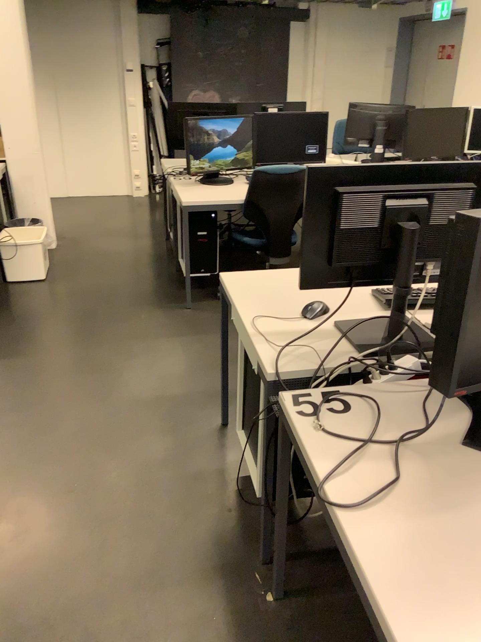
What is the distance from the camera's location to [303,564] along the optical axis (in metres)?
1.73

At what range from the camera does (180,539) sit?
6.00 ft

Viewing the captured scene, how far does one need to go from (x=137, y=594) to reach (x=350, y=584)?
2.17 feet

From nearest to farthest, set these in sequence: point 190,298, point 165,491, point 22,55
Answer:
point 165,491
point 190,298
point 22,55

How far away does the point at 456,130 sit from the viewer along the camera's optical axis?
158 inches

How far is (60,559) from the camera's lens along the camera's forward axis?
5.74 ft

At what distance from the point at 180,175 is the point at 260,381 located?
275cm

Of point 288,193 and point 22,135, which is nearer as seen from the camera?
point 288,193

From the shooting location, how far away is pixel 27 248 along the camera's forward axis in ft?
12.9

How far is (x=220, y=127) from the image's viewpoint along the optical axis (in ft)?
12.2

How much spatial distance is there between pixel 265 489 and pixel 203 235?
93.6 inches

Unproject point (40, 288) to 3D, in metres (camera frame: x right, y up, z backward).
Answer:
(-1.45, 0.19, -3.88)

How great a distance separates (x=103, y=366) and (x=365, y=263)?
1.79m

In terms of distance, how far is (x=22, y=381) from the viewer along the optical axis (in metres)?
2.73

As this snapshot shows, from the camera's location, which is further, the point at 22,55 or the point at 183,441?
the point at 22,55

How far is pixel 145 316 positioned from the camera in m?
3.47

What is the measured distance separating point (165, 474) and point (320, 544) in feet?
2.21

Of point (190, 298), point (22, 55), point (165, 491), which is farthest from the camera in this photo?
point (22, 55)

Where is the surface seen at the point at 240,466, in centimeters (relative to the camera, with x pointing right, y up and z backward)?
(0, -62, -216)

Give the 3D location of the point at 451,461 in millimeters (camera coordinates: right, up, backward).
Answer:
(444, -309, -1118)

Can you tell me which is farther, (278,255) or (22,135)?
(22,135)

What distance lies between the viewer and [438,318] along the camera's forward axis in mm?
1027

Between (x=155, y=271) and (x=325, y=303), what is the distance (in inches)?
103
